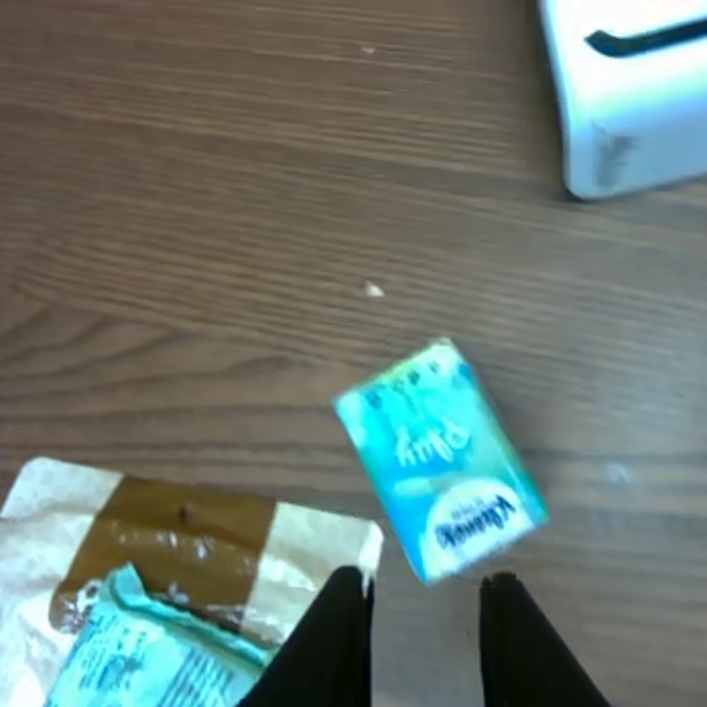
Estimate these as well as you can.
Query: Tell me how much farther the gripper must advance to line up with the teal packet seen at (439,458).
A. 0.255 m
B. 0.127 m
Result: B.
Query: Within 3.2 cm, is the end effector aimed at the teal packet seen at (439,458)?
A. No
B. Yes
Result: A.
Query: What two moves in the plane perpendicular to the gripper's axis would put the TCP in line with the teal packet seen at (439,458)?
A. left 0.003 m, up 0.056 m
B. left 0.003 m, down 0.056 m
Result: B.
